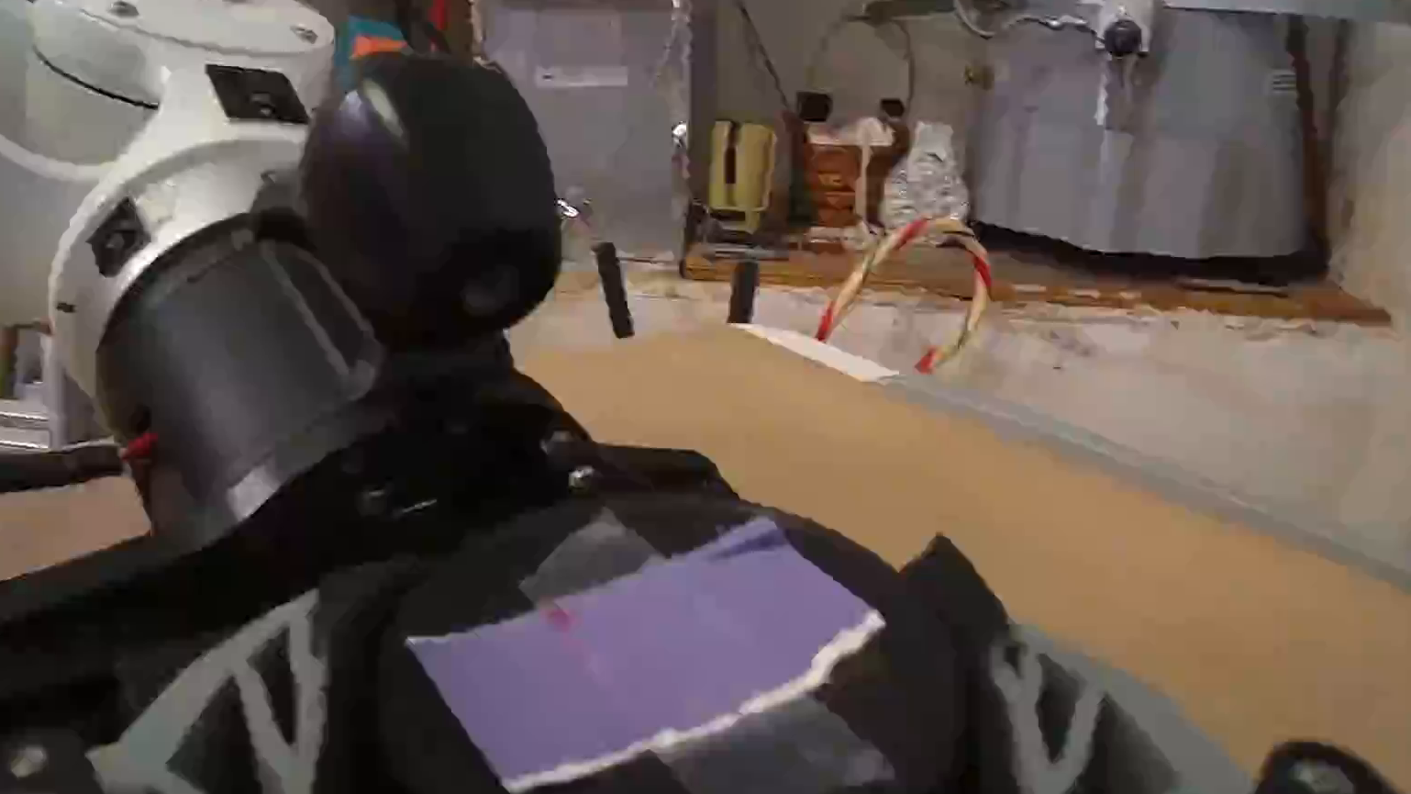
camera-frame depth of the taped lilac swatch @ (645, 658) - 97 millimetres
